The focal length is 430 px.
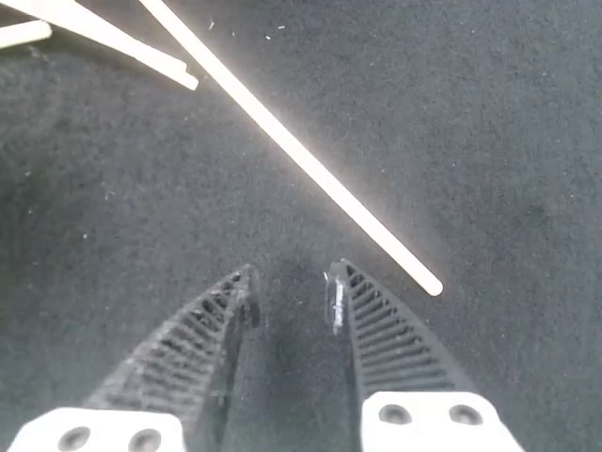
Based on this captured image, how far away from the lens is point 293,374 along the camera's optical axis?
0.144 meters

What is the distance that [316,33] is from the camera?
17.3 centimetres

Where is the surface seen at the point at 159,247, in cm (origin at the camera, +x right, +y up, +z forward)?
(-4.6, -0.8, 14.5)

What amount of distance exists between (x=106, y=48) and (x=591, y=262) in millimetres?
205

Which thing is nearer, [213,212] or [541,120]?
[213,212]

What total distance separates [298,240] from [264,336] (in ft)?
0.116

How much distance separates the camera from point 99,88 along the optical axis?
0.502 feet

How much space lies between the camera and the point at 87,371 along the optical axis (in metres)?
0.133

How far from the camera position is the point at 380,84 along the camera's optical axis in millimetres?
173

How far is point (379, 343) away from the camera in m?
0.097

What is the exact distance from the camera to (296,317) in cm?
14.8

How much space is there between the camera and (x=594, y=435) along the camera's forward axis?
0.158 meters

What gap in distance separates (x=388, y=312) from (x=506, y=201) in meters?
0.094

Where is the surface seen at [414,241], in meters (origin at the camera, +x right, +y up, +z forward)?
(0.045, -0.007, 0.161)

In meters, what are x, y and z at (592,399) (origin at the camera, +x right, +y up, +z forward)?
(0.112, -0.067, 0.160)

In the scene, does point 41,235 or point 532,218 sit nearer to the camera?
point 41,235

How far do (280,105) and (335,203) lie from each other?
4.3 centimetres

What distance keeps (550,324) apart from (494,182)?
5.9 cm

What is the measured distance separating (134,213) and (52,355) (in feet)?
0.166

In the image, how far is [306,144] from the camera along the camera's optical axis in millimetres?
162
